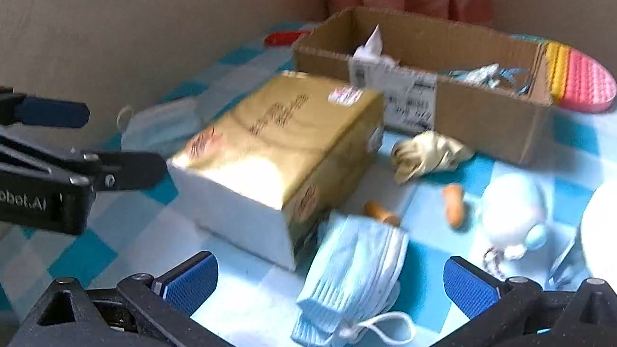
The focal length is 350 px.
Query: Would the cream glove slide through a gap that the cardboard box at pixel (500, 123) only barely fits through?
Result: yes
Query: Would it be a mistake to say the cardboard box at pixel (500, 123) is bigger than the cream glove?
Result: no
